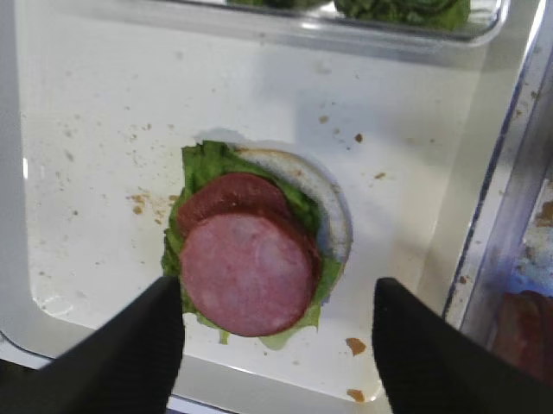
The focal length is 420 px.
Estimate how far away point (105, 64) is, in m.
0.220
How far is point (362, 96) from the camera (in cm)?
20.0
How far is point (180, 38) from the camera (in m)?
0.208
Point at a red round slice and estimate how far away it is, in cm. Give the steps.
Location: (248, 278)
Edges: (236, 211), (258, 335)
Size in the image = √((258 - 236)² + (335 - 211)²) = 126 px
Actual size ≈ 6.0 cm
Distance from the camera = focal length · actual size / size in the image = 420 · 6.0 / 126 = 20.0 cm
